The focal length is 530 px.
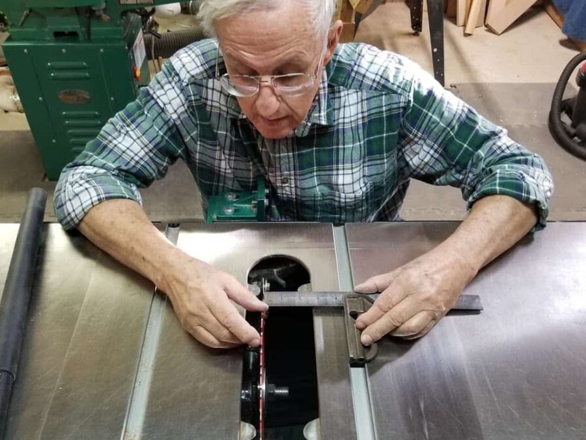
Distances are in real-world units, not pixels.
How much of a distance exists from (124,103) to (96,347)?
1.55 metres

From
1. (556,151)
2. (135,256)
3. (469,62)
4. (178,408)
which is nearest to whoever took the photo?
(178,408)

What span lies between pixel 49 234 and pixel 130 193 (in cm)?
19

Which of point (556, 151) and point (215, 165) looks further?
point (556, 151)

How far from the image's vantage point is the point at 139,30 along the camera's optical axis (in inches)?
87.5

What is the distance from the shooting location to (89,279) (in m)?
1.02

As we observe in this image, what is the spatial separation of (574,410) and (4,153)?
285cm

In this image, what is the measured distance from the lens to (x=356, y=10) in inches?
130

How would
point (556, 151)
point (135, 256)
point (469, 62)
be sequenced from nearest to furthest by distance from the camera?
point (135, 256), point (556, 151), point (469, 62)

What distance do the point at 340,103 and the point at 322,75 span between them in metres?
0.08

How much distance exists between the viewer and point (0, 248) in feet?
3.61

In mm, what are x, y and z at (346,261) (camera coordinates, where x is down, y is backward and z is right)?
(82, -1058, 106)

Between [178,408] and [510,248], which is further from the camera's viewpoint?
[510,248]

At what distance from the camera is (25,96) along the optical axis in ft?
7.26

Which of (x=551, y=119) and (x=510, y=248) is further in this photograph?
(x=551, y=119)

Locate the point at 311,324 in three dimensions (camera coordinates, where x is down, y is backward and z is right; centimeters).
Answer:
(20, -102, 4)

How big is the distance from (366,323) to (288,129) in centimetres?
45

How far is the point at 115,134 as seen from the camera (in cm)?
117

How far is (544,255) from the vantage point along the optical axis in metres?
1.07

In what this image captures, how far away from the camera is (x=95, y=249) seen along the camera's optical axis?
3.59ft

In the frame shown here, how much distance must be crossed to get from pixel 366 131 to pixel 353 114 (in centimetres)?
5

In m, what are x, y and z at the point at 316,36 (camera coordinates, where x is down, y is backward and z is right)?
(-0.33, -0.96, 0.04)

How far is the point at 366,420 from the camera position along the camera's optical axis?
2.66ft
